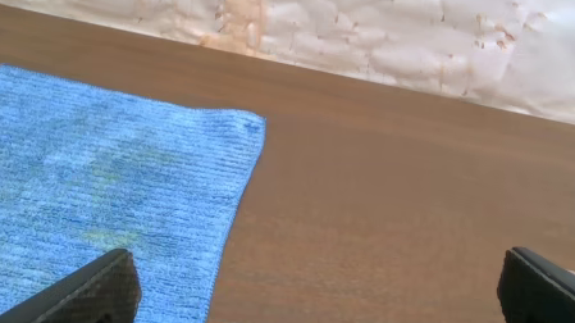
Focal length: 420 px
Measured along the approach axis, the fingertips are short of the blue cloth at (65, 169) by 20.6 cm.
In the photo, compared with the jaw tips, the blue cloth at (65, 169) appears higher.
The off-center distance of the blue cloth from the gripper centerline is 21.7 cm to the left.
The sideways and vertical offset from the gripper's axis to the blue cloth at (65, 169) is 21.7 cm to the left and 11.7 cm down.
